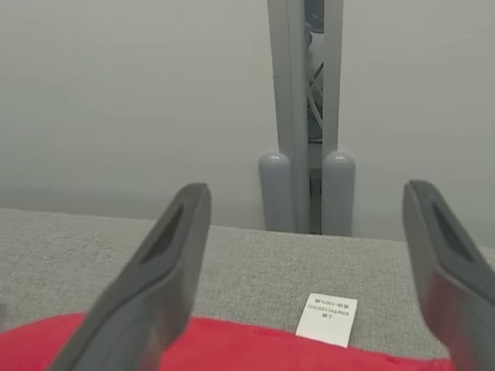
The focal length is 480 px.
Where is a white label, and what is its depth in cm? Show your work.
Position in the image: (327, 315)
Endpoints: (302, 312), (352, 323)
Apparent size = sqrt((352 - 302)**2 + (323 - 312)**2) = 51 px
Actual size ~ 2.5 cm
Depth = focal length * actual size / apparent size = 480 * 2.5 / 51 = 23.5 cm
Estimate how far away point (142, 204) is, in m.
0.63
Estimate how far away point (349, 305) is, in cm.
24.8
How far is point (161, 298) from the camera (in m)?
0.08
